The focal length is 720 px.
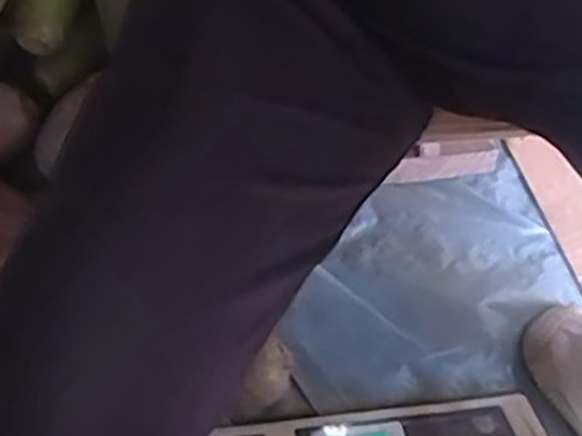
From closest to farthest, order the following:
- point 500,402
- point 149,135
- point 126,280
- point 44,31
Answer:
point 126,280 → point 149,135 → point 44,31 → point 500,402

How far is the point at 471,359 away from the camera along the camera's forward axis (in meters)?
0.684

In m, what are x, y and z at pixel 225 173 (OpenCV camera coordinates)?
(-0.030, -0.020, 0.327)

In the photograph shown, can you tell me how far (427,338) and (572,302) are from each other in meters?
0.142

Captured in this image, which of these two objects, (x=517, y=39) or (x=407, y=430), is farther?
(x=407, y=430)

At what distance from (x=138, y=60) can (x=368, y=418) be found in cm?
41.1

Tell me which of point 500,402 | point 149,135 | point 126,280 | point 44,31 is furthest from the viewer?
point 500,402

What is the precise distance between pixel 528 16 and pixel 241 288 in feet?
0.592

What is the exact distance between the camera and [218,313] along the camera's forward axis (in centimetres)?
31.2

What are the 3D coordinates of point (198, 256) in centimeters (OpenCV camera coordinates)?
(-4.1, 1.6, 31.5)

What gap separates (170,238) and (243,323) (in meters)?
0.049

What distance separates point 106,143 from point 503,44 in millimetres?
197

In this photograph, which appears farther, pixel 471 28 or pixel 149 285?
pixel 471 28

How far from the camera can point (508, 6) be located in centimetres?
33.6

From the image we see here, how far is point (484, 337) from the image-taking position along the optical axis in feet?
2.272

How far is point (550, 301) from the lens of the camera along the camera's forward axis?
708mm

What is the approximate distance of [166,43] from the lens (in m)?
0.364

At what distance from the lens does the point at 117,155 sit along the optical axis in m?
0.344

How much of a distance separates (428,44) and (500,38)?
0.032 meters

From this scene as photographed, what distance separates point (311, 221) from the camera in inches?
13.95

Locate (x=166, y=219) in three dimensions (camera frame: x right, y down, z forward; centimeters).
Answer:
(-5.6, 0.0, 31.9)

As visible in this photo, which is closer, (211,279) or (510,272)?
(211,279)

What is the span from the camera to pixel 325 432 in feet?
2.101
